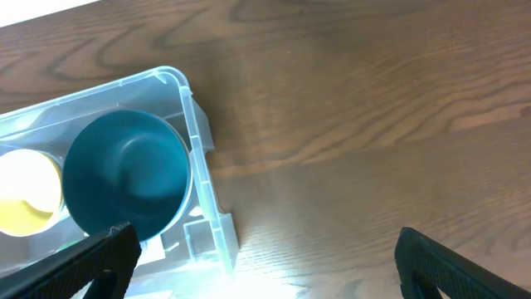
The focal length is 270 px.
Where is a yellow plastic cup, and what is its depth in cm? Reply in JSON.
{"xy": [30, 170], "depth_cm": 38.1}
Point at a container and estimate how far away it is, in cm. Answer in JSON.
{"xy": [187, 262], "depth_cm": 41.2}
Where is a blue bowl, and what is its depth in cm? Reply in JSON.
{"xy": [128, 173], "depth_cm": 39.7}
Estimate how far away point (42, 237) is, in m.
0.43
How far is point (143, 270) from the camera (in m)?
0.42
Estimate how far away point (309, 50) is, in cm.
42.3
